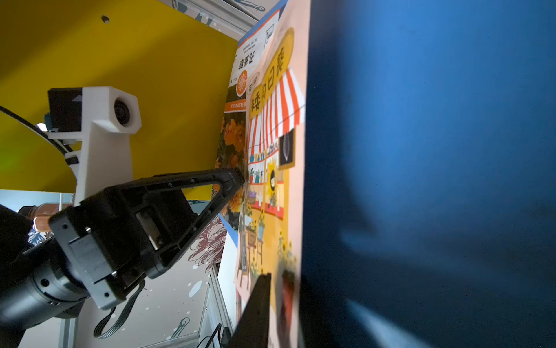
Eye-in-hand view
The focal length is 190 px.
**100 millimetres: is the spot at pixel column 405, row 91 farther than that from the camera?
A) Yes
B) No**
B) No

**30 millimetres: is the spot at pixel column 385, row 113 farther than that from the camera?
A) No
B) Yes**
B) Yes

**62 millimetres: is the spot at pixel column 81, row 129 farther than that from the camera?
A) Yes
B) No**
A) Yes

